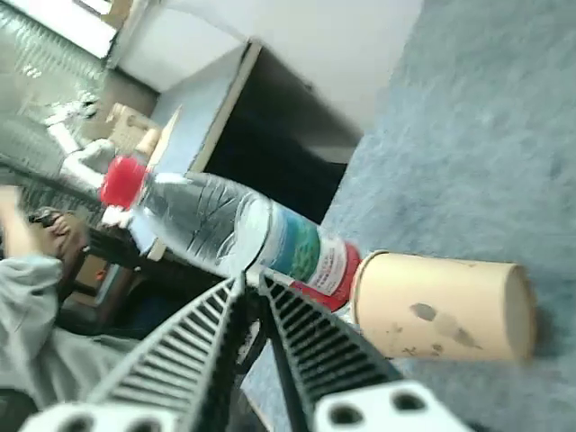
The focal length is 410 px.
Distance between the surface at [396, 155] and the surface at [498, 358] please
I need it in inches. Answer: 8.5 inches.
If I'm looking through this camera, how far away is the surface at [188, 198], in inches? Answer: 10.4 inches.
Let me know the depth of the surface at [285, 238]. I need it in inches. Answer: 10.4 inches.
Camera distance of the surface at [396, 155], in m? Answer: 0.371 metres.
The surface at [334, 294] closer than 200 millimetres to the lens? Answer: No.
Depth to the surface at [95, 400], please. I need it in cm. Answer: 8.1 centimetres.
